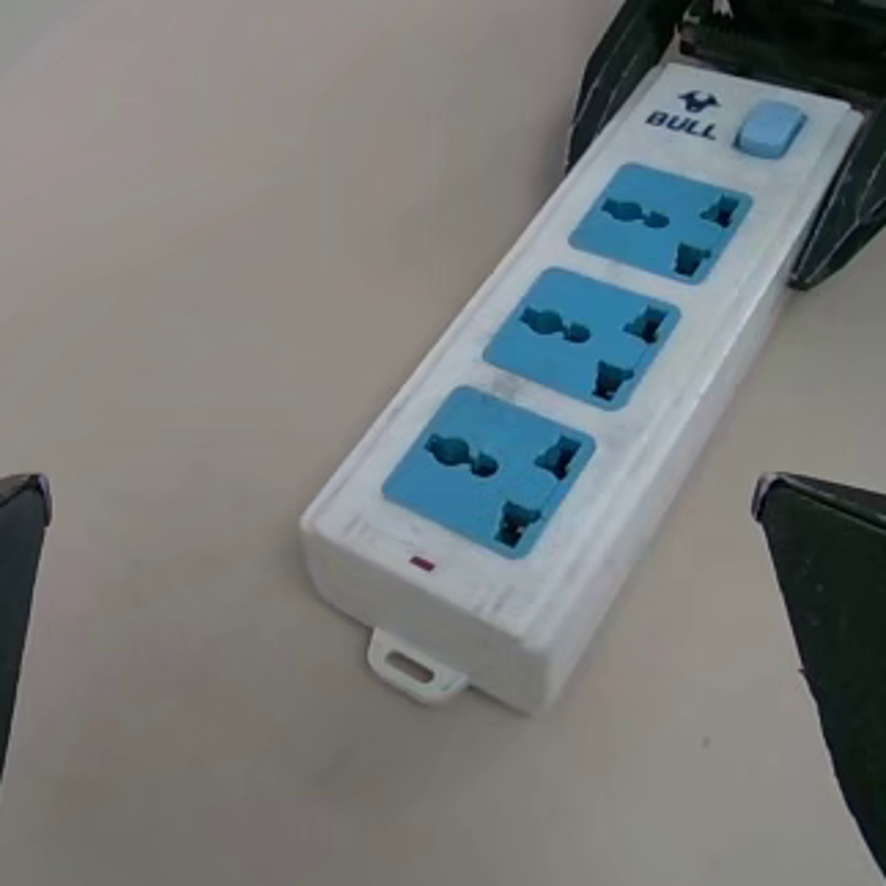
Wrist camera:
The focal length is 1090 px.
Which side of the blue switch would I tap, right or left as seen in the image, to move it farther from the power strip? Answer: Left
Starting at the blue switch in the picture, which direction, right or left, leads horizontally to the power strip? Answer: Left
